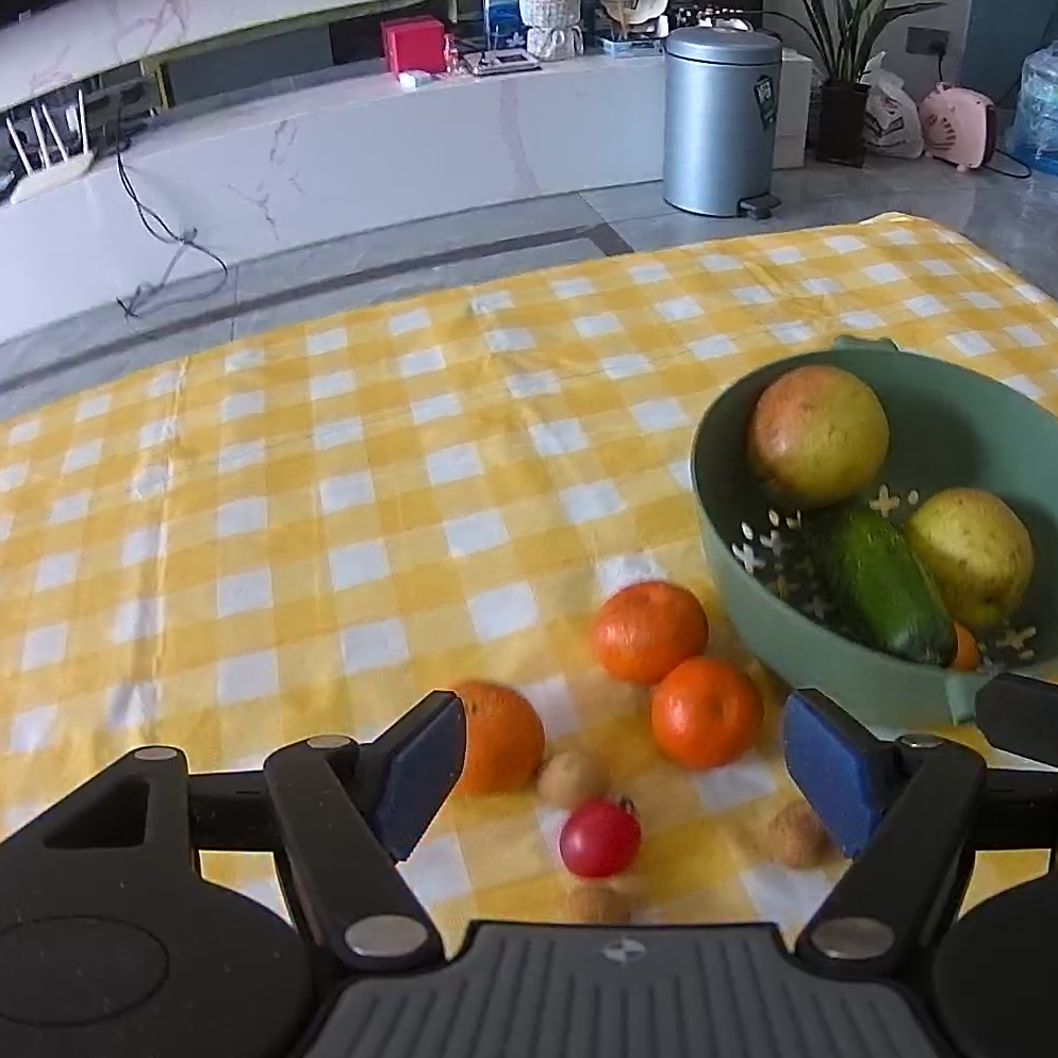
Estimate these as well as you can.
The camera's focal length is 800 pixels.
<question>Gust hitting the cucumber on its outward-facing side: would it move right or left in the photo? Format: JSON</question>
<answer>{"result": "left"}</answer>
<question>If someone at the camera is told to take the rightmost of the two, which do they pick, the cherry tomato @ [600, 837] or the red-green apple @ [816, 435]? Format: JSON</question>
<answer>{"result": "the red-green apple"}</answer>
<question>Measuring horizontal pixel position from the image's left edge, is the cherry tomato @ [600, 837] farther from that edge than the red-green apple @ [816, 435]? Format: JSON</question>
<answer>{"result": "no"}</answer>
<question>To centre the yellow-green apple @ [970, 545] in the photo, should the yellow-green apple @ [970, 545] be slid right or left, as seen from the camera? Format: JSON</question>
<answer>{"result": "left"}</answer>
<question>Is the red-green apple @ [816, 435] less likely than the bin @ [718, 121] to fit entirely within the robot hand? Format: JSON</question>
<answer>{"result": "no"}</answer>
